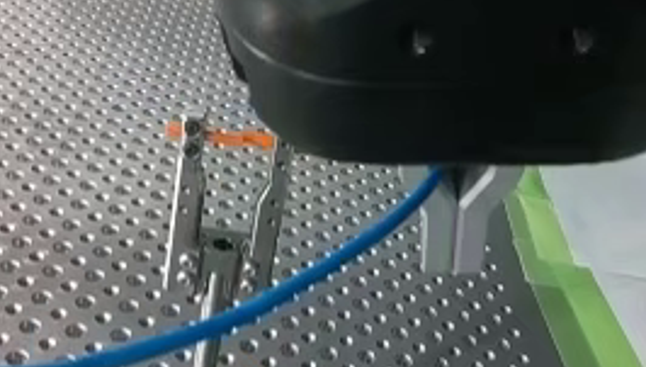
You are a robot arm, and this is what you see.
As far as I can tell, the forked clip seen at x=188, y=205 is 221 mm from the camera.
Looking through the camera, the surface at x=550, y=232 is about 514 mm away.
Behind the surface at x=338, y=234, at a greater camera distance, sits the surface at x=74, y=88, by 90 mm.
